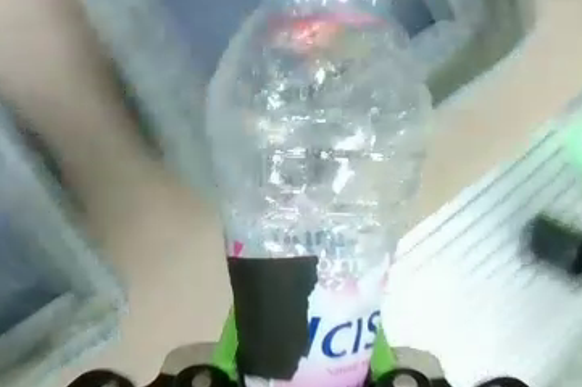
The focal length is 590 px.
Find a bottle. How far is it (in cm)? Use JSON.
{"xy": [320, 104], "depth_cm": 10.6}
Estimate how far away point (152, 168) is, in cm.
43.4
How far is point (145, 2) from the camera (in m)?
0.397
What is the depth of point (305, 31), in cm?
10.9
